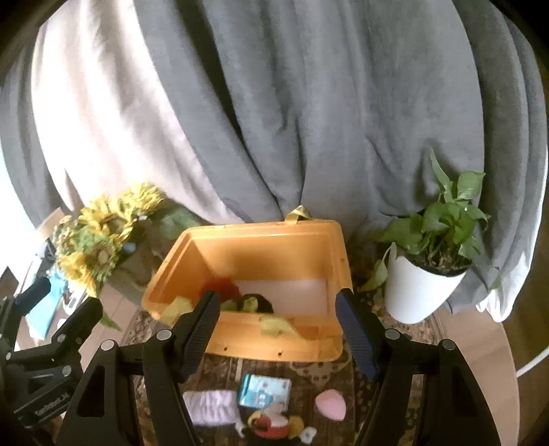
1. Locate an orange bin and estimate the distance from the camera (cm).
(275, 343), 28 cm
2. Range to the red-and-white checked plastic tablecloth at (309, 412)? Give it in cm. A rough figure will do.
This image doesn't seem to have a red-and-white checked plastic tablecloth in it.
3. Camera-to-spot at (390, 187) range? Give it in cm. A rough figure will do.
~37 cm
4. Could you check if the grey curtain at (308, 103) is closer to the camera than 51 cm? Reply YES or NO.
YES
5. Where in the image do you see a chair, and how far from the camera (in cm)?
No chair in view, so I can't say.
